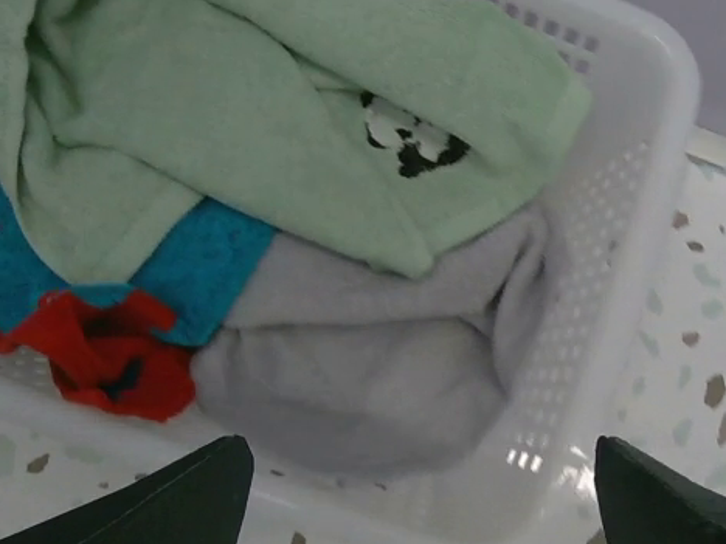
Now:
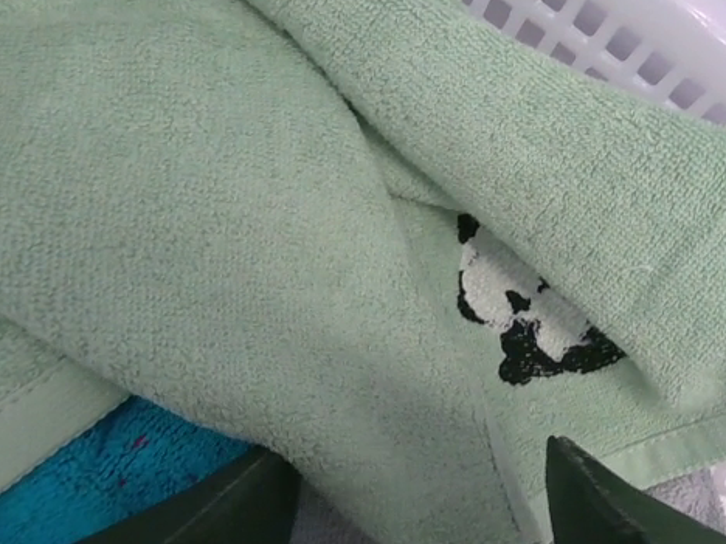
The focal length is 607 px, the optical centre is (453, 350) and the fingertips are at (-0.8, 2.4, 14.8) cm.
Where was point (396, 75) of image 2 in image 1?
[299, 20]
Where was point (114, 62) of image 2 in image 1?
[168, 51]
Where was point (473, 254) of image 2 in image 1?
[373, 113]
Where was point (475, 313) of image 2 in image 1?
[379, 143]
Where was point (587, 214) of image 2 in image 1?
[410, 64]
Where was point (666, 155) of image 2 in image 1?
[441, 21]
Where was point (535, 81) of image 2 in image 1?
[367, 3]
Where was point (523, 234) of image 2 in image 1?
[383, 85]
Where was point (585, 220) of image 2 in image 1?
[411, 68]
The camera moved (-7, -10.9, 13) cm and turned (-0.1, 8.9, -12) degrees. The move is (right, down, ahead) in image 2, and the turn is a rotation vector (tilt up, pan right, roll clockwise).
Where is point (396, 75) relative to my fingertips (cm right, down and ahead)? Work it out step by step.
Match in image 1: (299, 20)
Lens distortion: small
Without the rotation = (299, 20) rotated by (0.1, -8.9, 12) degrees = (272, -32)
Parallax in x = 272 - 396 = -124 px
Pixels from centre = 272 - 453 = -181 px
Depth = (focal length · move right - pixels from centre · move ahead) / parallax = (607 · (-7) - (-181) · 13) / (-124) = (-4249 - (-2353)) / (-124) = -1896 / (-124) = 15.3 cm
Right of the camera = (x - centre x) · depth / focal length = (396 - 453) · 15.3 / 607 = -1.4 cm
Down from the camera = (y - centre y) · depth / focal length = (75 - 350) · 15.3 / 607 = -6.9 cm
From the fingertips = (right, down, depth) - fingertips = (-1.4, -6.9, 15.3) - (-0.8, 2.4, 14.8) = (-0.6, -9.3, 0.5) cm
Is that point where the fingertips would close? no
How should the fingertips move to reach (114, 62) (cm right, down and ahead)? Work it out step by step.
Match in image 1: (168, 51)
Lens distortion: small
Without the rotation = (168, 51) rotated by (0.1, -8.9, 12) degrees = (121, -43)
Parallax in y = -43 - 62 = -105 px
Pixels from centre = -43 - 350 = -393 px
Depth = (focal length · move down - pixels from centre · move ahead) / parallax = (607 · (-10.9) - (-393) · 13) / (-105) = (-6616.3 - (-5109)) / (-105) = -1507.3 / (-105) = 14.4 cm
Right of the camera ≈ -8.2 cm
Down from the camera ≈ -6.9 cm
From the fingertips = (right, down, depth) - fingertips = (-8.2, -6.9, 14.4) - (-0.8, 2.4, 14.8) = (-7.4, -9.3, -0.4) cm
Is that point where the fingertips would close? no
